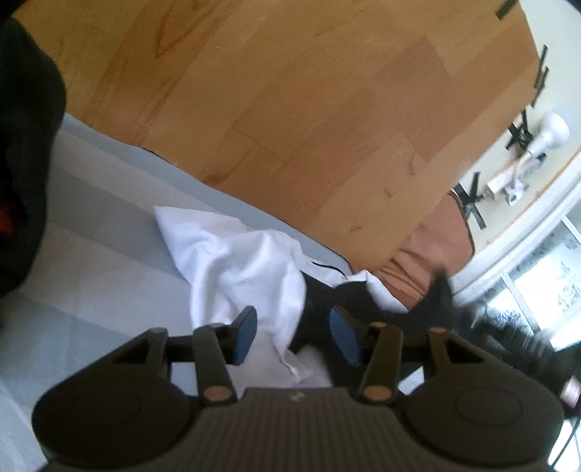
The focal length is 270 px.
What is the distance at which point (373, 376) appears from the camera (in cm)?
6.6

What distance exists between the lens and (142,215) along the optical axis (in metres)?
0.205

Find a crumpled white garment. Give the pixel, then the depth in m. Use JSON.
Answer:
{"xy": [236, 261], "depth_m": 0.193}

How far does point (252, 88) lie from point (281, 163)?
10.9cm

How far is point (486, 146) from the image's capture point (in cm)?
38.8

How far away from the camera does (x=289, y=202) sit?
39.1 cm

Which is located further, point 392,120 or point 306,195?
point 306,195

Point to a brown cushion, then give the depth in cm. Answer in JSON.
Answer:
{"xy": [435, 250], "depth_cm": 55.6}

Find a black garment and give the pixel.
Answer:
(348, 301)

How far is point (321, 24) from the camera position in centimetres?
22.2

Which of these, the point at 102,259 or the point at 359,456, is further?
the point at 102,259

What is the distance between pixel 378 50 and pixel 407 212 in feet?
0.927

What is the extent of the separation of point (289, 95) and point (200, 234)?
0.203 m

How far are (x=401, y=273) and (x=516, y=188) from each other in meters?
0.319

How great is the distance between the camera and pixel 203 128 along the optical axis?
28.6 centimetres

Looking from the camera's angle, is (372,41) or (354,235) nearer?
(372,41)

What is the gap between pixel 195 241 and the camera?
0.187 meters

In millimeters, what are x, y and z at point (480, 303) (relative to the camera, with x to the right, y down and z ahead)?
(547, 167, 662)

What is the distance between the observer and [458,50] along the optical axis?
0.254 meters

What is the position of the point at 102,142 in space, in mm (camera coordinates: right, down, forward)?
(-209, -113, 219)
